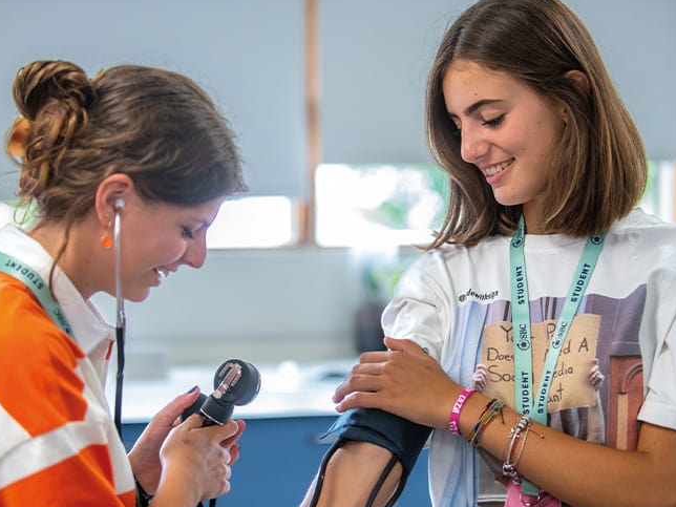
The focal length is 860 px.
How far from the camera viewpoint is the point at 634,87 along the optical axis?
154 inches

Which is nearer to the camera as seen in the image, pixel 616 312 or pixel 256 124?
pixel 616 312

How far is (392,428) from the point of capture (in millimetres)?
1413

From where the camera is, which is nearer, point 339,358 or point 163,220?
point 163,220

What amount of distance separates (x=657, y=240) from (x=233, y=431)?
0.77 m

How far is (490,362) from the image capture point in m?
1.44

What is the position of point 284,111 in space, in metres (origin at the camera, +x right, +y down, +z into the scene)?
(-0.23, -0.61, 3.71)

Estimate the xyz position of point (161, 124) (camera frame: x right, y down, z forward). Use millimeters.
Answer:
(-253, -185, 1233)

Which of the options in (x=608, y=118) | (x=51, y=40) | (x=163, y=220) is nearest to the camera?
(x=163, y=220)

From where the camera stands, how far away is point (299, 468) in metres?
3.06

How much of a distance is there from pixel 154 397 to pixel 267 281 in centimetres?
83

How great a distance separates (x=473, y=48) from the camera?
1.45 metres

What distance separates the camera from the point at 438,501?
1429 mm

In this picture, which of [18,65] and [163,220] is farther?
[18,65]

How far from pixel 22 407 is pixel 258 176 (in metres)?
2.71

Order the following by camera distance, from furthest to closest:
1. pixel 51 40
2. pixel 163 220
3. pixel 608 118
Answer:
pixel 51 40, pixel 608 118, pixel 163 220

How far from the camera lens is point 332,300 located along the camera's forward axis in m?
3.93

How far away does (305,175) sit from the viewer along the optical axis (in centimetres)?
376

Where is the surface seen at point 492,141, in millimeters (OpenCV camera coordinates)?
(260, -189, 1445)

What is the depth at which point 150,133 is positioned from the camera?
1.22 meters

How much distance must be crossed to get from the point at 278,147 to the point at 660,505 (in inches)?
106

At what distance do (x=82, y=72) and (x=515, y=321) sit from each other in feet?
2.60

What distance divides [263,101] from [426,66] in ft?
6.20
